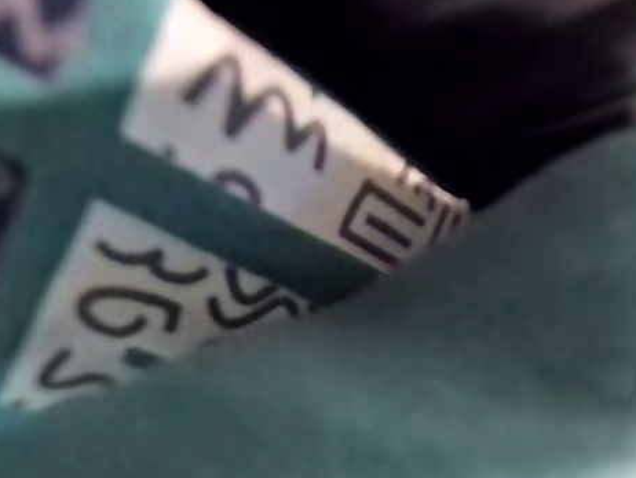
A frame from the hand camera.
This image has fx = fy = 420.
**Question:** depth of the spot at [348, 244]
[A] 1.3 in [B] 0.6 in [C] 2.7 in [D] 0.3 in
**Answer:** C

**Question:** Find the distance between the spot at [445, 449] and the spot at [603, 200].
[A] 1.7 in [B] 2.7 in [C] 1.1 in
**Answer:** A

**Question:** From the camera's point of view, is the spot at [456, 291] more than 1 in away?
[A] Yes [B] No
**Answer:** A

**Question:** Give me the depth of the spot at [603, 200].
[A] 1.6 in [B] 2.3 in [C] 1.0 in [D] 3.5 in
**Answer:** B

